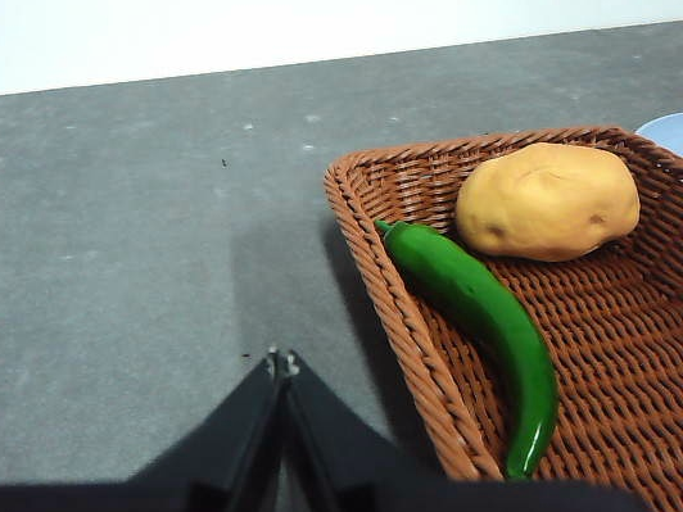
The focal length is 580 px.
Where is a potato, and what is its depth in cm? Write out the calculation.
Location: (547, 200)
Edge pixels: (543, 259), (553, 144)
Size in the image = √((553 - 543)² + (259 - 144)²) = 115 px
Real size ≈ 6.4 cm
Depth = focal length · real size / size in the image = 580 · 6.4 / 115 = 32.3 cm
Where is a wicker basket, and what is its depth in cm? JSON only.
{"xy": [607, 308], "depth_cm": 29.9}
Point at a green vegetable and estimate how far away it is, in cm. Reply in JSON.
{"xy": [453, 280], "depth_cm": 28.1}
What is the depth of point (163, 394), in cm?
28.9
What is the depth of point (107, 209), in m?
0.456
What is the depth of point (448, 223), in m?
0.368
